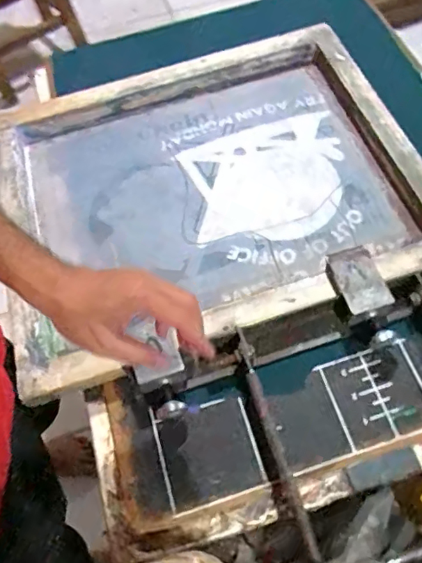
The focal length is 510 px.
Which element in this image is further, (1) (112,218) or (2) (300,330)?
(1) (112,218)

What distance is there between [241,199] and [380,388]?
1.030 feet

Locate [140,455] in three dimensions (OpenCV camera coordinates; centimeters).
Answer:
(-7.8, 19.2, 58.1)

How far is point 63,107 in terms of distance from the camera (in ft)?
2.711

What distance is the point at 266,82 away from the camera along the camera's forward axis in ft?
2.747

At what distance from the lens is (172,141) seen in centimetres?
79.6

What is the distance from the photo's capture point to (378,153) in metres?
0.724

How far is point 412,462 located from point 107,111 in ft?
2.187

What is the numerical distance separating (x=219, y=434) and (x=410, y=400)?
0.710 ft

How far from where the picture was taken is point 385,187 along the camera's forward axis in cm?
70.5

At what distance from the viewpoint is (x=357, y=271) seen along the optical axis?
0.603 m

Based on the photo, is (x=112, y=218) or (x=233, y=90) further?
(x=233, y=90)

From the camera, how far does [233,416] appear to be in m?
0.587

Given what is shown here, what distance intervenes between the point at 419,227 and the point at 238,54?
42.8 cm

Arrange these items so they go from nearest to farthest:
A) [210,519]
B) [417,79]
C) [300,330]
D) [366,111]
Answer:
1. [210,519]
2. [300,330]
3. [366,111]
4. [417,79]

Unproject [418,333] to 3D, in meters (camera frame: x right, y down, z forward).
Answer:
(0.248, 0.061, 0.612)

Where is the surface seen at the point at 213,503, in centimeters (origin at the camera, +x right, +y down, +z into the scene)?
(0.3, 23.2, 55.1)

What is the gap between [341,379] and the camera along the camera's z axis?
1.958ft

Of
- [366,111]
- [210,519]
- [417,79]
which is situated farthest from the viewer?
[417,79]

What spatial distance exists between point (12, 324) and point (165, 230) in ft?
0.769

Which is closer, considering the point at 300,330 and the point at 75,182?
the point at 300,330

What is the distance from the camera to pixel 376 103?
0.738 meters

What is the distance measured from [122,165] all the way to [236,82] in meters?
0.249
